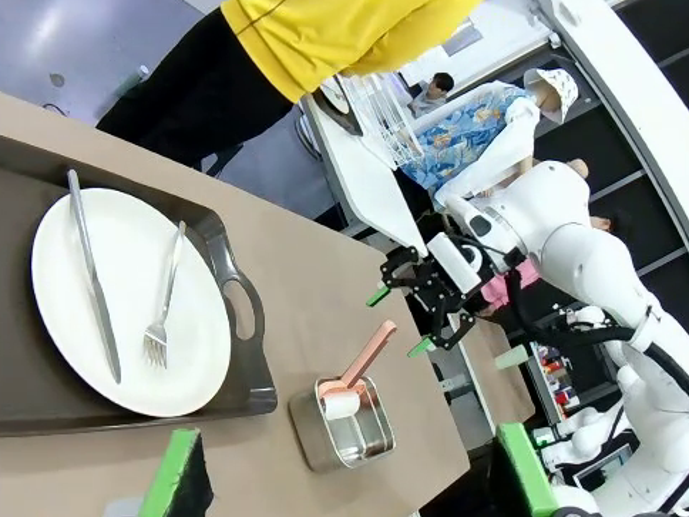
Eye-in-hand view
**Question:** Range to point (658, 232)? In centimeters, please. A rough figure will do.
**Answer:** About 421 centimeters from the camera.

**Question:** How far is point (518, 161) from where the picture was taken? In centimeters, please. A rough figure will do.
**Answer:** Roughly 210 centimeters from the viewpoint.

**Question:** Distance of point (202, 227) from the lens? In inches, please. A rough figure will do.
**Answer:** 27 inches.

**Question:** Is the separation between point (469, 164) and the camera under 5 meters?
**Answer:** Yes

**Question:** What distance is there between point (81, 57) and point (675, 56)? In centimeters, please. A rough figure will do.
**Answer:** Approximately 506 centimeters.

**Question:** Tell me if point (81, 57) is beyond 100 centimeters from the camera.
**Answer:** Yes

